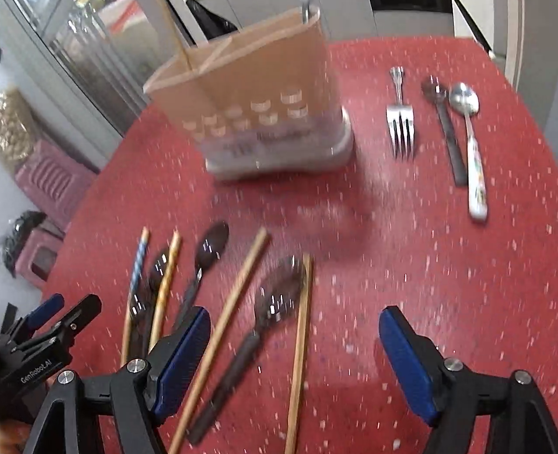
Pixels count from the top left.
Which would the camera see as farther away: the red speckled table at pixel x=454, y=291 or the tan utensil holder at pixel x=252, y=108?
The tan utensil holder
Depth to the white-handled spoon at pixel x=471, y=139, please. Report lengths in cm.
18.6 cm
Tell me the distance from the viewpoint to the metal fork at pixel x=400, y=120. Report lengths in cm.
21.9 cm
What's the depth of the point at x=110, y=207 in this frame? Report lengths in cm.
38.5 cm
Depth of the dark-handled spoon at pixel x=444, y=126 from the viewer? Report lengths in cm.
21.2 cm
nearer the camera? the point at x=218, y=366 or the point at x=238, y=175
The point at x=218, y=366
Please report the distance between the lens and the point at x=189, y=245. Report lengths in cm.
25.8 cm
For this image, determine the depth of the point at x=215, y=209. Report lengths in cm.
27.1 cm
